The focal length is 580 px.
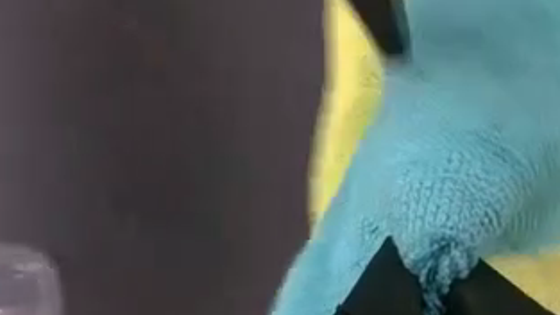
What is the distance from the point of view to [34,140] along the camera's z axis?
31.8 centimetres

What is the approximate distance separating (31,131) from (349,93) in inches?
6.81

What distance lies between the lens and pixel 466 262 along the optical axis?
86 mm

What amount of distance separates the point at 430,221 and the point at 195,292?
186mm

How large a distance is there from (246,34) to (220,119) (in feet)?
0.136

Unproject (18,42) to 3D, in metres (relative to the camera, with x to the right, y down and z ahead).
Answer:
(-0.139, -0.062, 0.338)

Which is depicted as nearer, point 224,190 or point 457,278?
point 457,278

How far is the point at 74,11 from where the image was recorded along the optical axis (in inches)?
12.84

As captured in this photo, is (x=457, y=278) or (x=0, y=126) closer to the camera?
(x=457, y=278)

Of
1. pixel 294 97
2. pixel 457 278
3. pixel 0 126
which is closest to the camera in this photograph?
pixel 457 278

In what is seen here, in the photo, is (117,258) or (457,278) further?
(117,258)

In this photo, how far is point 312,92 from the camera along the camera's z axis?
0.844ft

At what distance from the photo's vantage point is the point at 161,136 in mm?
286

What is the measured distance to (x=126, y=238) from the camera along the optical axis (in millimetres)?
282

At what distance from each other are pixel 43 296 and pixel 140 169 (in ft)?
0.251

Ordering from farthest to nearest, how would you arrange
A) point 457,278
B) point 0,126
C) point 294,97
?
1. point 0,126
2. point 294,97
3. point 457,278

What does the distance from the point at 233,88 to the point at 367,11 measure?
0.535ft

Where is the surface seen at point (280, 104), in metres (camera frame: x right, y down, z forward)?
(0.001, -0.024, 0.263)

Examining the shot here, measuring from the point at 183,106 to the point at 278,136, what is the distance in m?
0.053

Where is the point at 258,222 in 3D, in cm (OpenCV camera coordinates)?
(-0.8, 2.8, 25.5)

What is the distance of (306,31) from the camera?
0.265m

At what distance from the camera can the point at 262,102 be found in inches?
10.52

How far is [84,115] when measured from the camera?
0.308 meters
